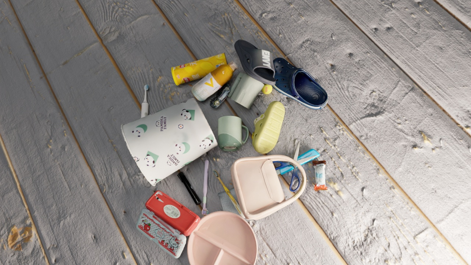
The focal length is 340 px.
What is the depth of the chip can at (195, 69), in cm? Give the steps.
Opposite edges: (172, 77), (226, 61)
Actual size across the view ≈ 21.5 cm
Apparent size = √((226 − 172)² + (77 − 61)²) = 56 px
Depth = focal length × actual size ÷ apparent size = 340 × 21.5 ÷ 56 = 130.5 cm
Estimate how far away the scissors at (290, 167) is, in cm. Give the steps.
Opposite edges: (315, 150), (290, 190)
Actual size across the view ≈ 15.9 cm
Apparent size = √((315 − 290)² + (190 − 150)²) = 47 px
Depth = focal length × actual size ÷ apparent size = 340 × 15.9 ÷ 47 = 115.0 cm
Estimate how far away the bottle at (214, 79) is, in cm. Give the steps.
Opposite edges: (194, 97), (235, 64)
Actual size across the view ≈ 19.2 cm
Apparent size = √((235 − 194)² + (97 − 64)²) = 53 px
Depth = focal length × actual size ÷ apparent size = 340 × 19.2 ÷ 53 = 123.2 cm
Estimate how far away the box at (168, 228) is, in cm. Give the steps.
Opposite edges: (145, 204), (190, 234)
Actual size across the view ≈ 17.9 cm
Apparent size = √((190 − 145)² + (234 − 204)²) = 54 px
Depth = focal length × actual size ÷ apparent size = 340 × 17.9 ÷ 54 = 112.7 cm
